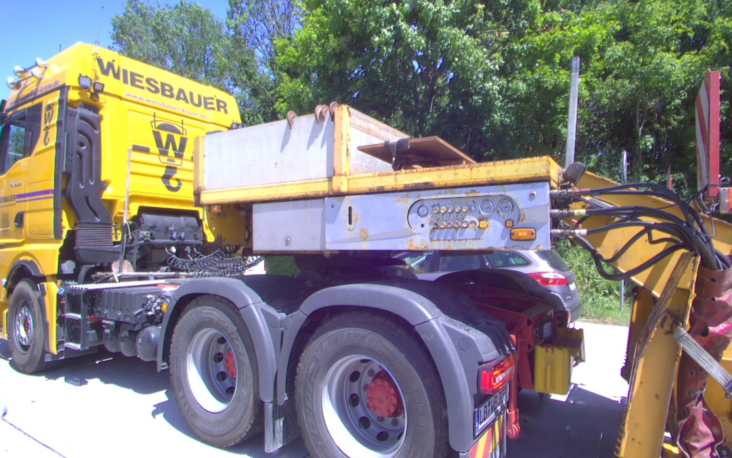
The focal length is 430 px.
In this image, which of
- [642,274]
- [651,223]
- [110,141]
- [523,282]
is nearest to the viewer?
[642,274]

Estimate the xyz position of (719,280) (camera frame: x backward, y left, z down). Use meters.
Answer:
(-1.66, -1.43, 0.20)

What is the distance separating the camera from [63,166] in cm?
465

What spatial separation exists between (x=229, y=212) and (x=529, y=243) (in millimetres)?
2219

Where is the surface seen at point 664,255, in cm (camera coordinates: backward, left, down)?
(-207, -150, 13)

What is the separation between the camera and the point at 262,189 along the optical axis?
2852 millimetres

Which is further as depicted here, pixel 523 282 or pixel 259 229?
pixel 523 282

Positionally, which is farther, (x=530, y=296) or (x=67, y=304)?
(x=67, y=304)

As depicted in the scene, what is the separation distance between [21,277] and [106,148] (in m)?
1.98

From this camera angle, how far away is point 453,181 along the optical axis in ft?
6.85

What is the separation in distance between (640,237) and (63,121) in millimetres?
5389

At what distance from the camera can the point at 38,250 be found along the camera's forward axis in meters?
4.85

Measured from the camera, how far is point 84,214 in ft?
15.8

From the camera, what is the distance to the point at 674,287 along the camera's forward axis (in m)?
1.95

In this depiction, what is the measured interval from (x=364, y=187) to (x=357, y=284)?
4.32ft

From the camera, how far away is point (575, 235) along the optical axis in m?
1.96

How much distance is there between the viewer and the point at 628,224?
2117mm

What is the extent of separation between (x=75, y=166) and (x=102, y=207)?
1.60 feet

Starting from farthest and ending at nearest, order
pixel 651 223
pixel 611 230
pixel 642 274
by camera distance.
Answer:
1. pixel 611 230
2. pixel 651 223
3. pixel 642 274

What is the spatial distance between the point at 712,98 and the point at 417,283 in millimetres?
2706

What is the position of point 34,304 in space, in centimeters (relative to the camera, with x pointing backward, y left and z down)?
(-481, 361, 79)

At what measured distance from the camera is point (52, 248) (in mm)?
4666
